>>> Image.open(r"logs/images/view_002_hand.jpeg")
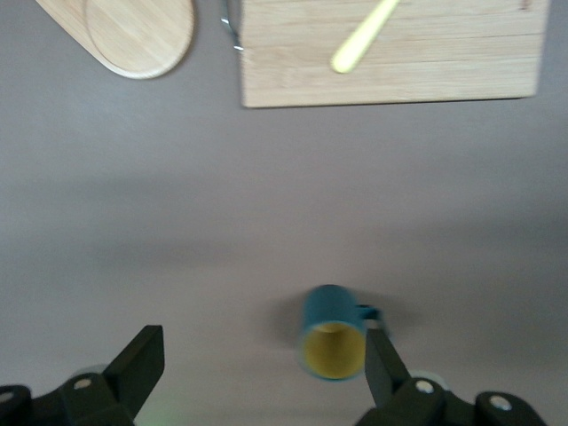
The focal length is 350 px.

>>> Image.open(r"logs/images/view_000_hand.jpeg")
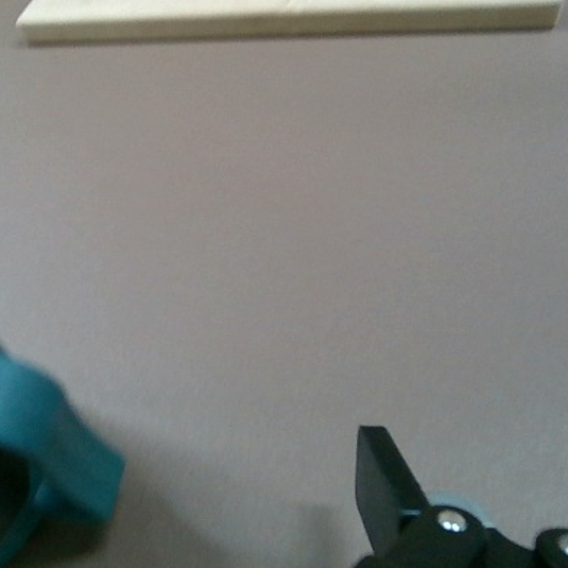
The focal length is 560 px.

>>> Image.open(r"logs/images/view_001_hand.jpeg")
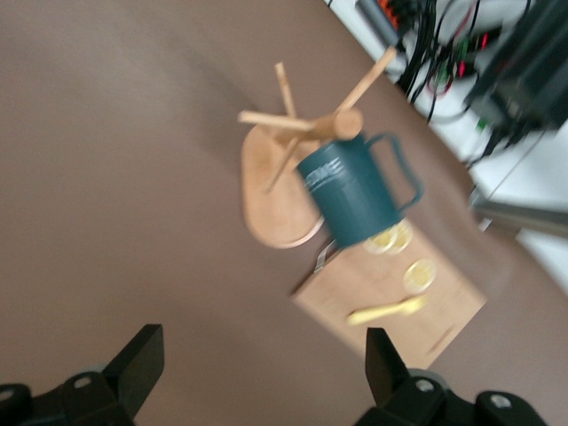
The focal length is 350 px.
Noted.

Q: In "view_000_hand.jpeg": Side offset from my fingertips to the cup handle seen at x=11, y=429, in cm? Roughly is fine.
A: Roughly 3cm to the left.
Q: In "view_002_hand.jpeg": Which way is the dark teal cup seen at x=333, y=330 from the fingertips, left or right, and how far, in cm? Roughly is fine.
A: Roughly 7cm to the right for the dark teal cup seen at x=333, y=330.
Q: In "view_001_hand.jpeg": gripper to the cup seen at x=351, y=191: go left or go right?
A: Right for the cup seen at x=351, y=191.
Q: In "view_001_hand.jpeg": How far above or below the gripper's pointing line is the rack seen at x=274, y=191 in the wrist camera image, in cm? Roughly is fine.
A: Target offset 7cm up.
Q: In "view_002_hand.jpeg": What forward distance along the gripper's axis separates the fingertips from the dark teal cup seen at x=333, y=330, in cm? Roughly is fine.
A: 31cm ahead.
